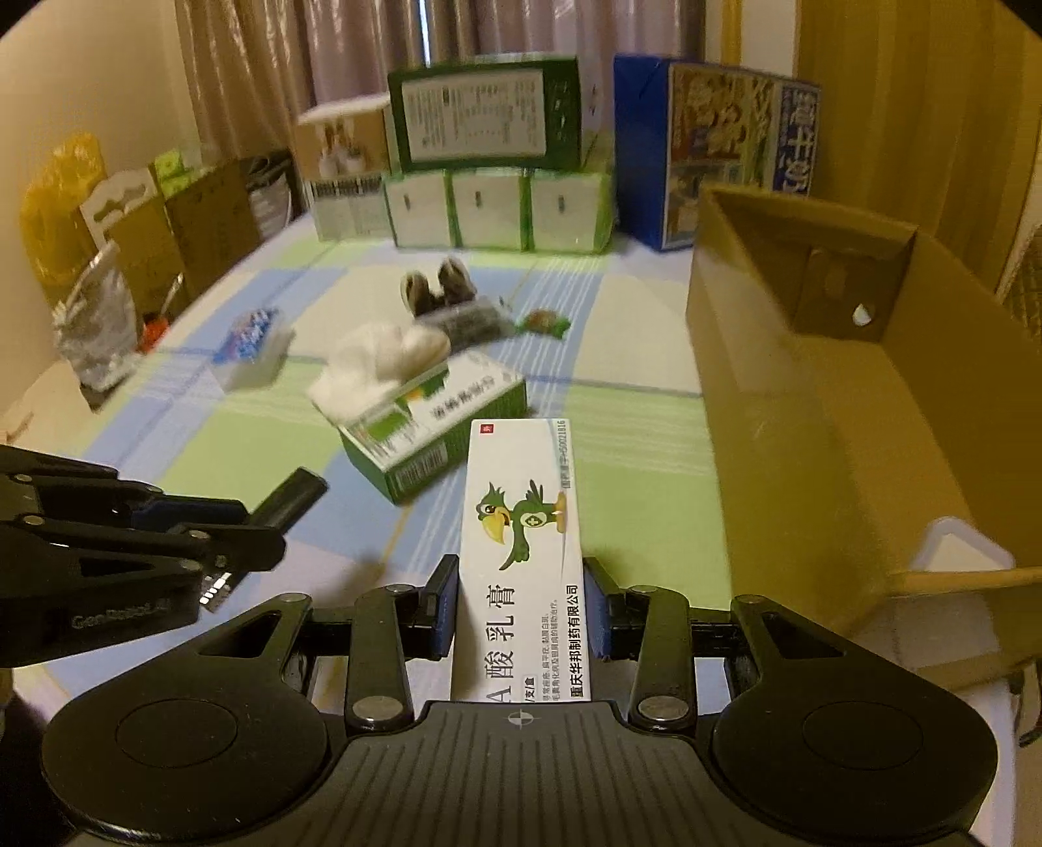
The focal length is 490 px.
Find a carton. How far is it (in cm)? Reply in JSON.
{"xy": [519, 648], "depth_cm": 11.7}
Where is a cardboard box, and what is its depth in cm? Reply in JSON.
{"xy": [692, 124], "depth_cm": 40.0}
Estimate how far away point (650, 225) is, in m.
0.491
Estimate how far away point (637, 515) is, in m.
0.273
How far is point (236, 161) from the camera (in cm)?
109.0
